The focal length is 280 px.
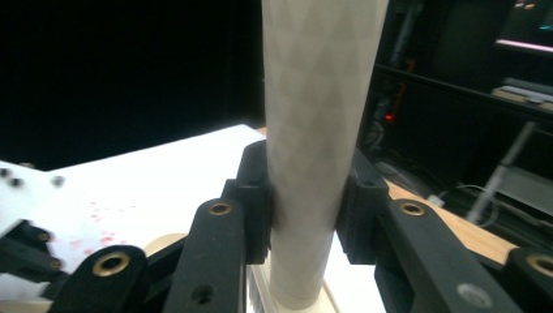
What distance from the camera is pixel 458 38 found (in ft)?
4.895

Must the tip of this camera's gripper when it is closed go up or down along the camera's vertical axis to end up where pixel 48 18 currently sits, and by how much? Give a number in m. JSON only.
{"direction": "up", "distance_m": 0.348}

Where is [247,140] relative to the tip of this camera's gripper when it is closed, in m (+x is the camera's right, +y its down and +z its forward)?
(-0.062, -0.036, 0.412)

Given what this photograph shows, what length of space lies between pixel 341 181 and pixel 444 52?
183.9 centimetres

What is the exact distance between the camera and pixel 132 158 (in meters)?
0.421

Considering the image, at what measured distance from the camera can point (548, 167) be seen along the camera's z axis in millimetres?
1230

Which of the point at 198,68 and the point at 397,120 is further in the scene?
the point at 397,120

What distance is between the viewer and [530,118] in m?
0.820

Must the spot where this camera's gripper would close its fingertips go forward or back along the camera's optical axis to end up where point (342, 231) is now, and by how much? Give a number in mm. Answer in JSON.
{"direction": "back", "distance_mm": 25}

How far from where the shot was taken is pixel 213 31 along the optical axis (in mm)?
1098

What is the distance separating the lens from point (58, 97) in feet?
2.546

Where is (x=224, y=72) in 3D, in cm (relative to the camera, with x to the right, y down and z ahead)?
(-22.1, -36.3, 122.6)

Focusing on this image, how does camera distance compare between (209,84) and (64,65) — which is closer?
(64,65)

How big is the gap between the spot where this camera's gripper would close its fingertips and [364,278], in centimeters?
22.6

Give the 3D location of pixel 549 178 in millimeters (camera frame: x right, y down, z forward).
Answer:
(1204, 96, 1241)

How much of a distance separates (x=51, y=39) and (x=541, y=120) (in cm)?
135.1

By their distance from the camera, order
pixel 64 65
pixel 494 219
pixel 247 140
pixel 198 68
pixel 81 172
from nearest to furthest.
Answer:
pixel 81 172
pixel 247 140
pixel 64 65
pixel 198 68
pixel 494 219

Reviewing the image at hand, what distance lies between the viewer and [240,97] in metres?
1.360

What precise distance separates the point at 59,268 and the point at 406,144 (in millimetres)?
1862

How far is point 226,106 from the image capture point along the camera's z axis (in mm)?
1307

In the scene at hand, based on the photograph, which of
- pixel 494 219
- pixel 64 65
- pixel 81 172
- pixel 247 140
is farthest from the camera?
pixel 494 219

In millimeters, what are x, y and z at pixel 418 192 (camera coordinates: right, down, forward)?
(873, 222, 1737)

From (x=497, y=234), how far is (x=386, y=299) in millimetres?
1818

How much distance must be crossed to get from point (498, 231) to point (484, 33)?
1020 mm

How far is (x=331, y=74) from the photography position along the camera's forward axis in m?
0.059

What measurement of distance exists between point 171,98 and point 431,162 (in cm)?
145.2

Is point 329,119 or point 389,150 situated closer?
point 329,119
